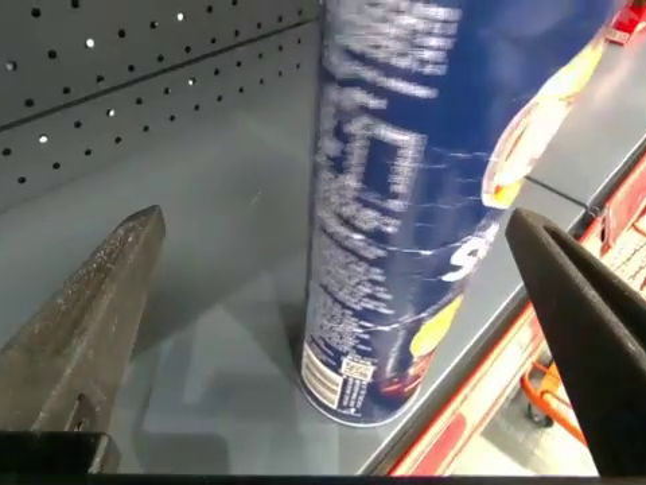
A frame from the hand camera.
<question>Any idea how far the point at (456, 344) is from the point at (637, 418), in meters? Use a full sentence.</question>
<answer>The 3D distance between the point at (456, 344) and the point at (637, 418) comes to 0.173 meters.</answer>
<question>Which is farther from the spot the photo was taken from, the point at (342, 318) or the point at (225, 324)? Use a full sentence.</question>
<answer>Checking the point at (342, 318) against the point at (225, 324), the farther from the camera turns out to be the point at (225, 324).</answer>
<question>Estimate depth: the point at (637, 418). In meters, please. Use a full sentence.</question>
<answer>The distance between the lens and the point at (637, 418) is 0.080 meters.</answer>
